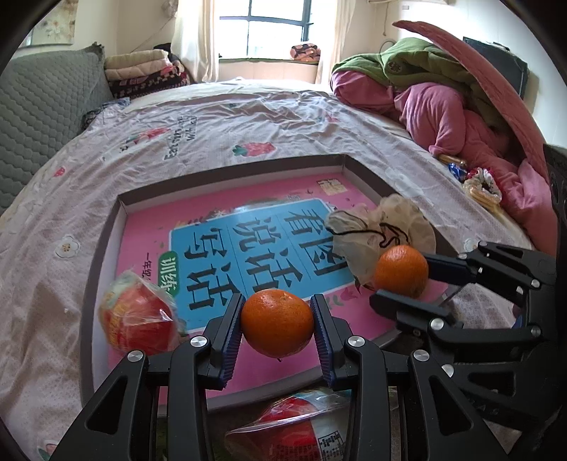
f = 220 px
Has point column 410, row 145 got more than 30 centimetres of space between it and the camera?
yep

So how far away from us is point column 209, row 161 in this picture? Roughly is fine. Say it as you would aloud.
thirty-one centimetres

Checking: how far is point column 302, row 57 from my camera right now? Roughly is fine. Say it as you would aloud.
two hundred one centimetres

